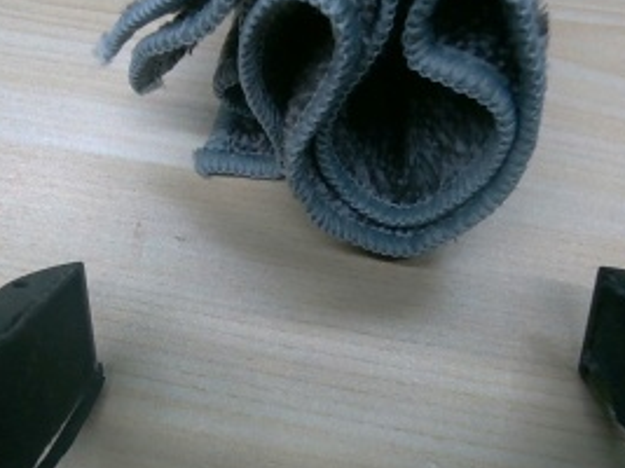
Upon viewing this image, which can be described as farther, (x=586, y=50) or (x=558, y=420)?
(x=586, y=50)

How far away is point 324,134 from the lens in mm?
87

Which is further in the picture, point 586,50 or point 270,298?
point 586,50

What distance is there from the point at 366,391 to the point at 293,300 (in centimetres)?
2.3

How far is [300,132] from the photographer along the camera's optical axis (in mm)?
82

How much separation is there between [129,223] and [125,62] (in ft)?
0.166

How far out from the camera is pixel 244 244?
0.109m

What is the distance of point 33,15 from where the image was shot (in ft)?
0.466

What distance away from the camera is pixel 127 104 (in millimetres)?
127

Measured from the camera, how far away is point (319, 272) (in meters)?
0.107

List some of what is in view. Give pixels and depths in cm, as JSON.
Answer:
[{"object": "cloth", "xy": [382, 118], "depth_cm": 10.2}]

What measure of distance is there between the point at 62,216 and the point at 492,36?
0.093 metres

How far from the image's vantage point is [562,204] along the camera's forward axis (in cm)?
11.9

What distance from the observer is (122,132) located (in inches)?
4.84

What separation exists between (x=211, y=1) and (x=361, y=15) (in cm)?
2.5

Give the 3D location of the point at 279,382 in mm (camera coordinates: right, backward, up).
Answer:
(-6, -95, -28)

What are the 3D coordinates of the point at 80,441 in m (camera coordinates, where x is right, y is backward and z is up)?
(-0.042, -0.088, -0.037)
